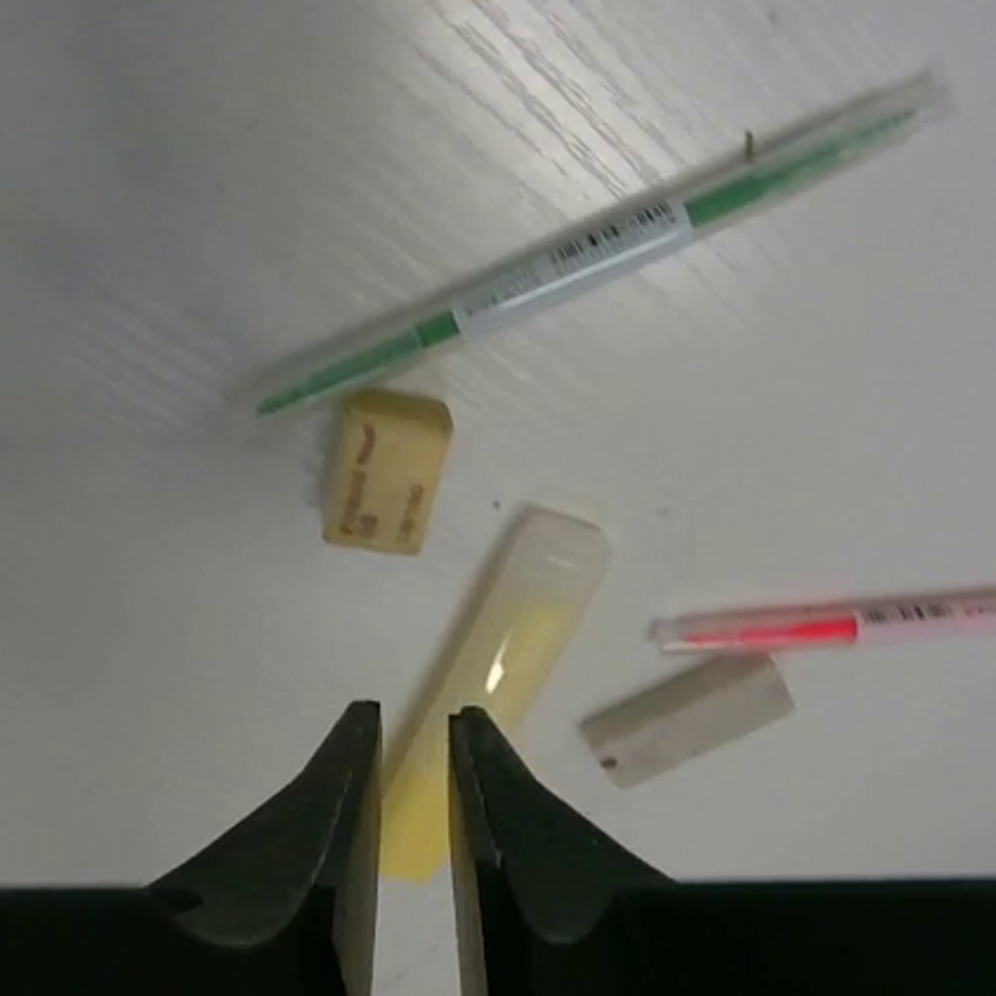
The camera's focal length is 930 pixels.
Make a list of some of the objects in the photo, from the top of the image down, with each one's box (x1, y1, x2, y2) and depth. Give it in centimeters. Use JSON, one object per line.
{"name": "green pen", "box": [248, 71, 949, 418], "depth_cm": 18.0}
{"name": "beige eraser", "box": [323, 389, 453, 555], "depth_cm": 19.2}
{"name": "yellow glue stick", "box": [382, 507, 609, 880], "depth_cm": 22.6}
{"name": "beige eraser", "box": [581, 654, 793, 788], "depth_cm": 24.7}

